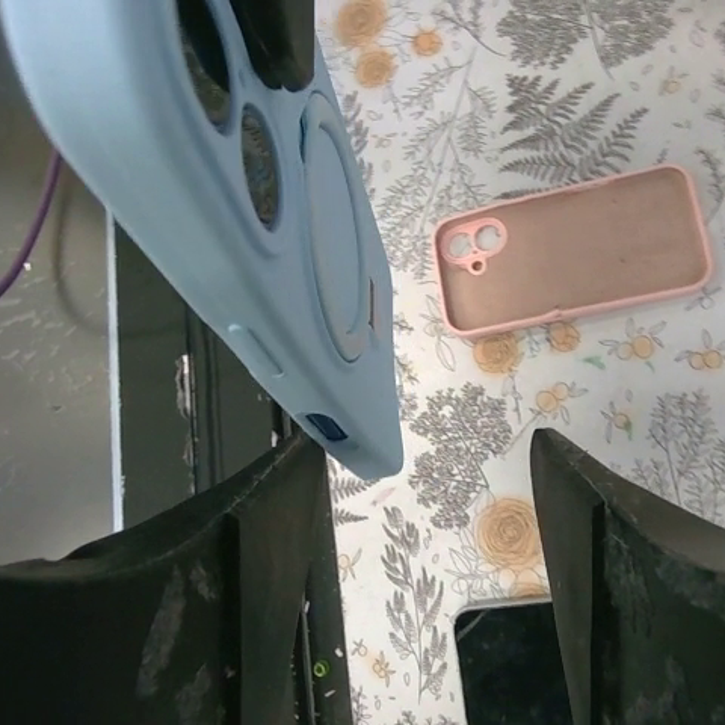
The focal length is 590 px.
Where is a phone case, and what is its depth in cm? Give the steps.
Pixel: (601, 245)
Edges: (439, 282), (703, 223)
Size in the image = √((703 − 439)² + (282 − 223)²) = 271 px
True size ≈ 15.3 cm
Distance from the camera = focal length × true size / size in the image = 590 × 15.3 / 271 = 33.3 cm
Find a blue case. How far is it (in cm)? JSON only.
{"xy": [287, 278], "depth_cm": 8.9}
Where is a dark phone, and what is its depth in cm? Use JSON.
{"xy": [508, 650], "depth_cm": 31.8}
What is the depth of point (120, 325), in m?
0.425
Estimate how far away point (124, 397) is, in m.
0.415
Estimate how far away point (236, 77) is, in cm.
7.2
